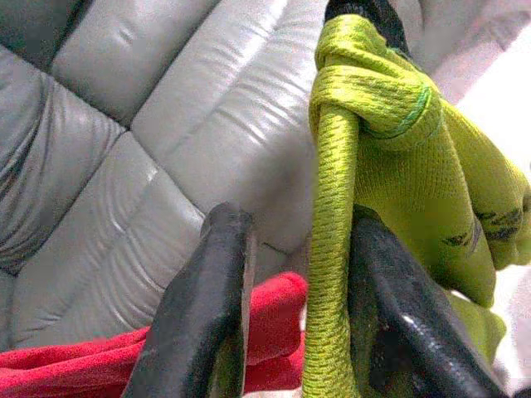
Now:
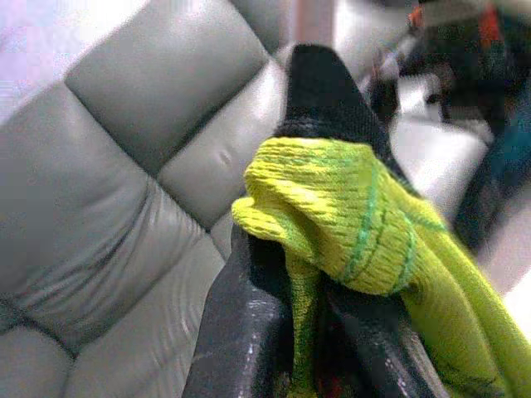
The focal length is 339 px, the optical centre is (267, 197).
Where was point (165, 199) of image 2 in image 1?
[67, 95]
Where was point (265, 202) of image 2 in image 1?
moved
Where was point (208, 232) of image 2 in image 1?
[128, 127]
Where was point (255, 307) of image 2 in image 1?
moved
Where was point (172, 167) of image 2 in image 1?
[66, 57]
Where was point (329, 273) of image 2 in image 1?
on the gripper
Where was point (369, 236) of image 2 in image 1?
moved
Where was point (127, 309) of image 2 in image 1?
[56, 220]
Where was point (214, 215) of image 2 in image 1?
[130, 106]
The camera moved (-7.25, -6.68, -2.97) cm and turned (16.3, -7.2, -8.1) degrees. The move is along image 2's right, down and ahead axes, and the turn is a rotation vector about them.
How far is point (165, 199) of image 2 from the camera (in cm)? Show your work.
Match in image 1: (67, 95)
Lens distortion: small
Corrected for the turn = (67, 95) rotated by (-16.3, 7.2, 8.1) degrees = (137, 176)
Parallax in x = 137 − 165 = -28 px
Pixels from centre = 137 − 267 = -130 px
Depth = (focal length × move right − pixels from centre × move ahead) / parallax = (339 × (-7.25) − (-130) × (-2.97)) / (-28) = (-2457.75 − 386.1) / (-28) = -2843.85 / (-28) = 101.6 cm
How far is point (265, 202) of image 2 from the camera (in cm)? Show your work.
Match in image 1: it moved, so can't triangulate
Estimated depth ≈ 6.5 cm
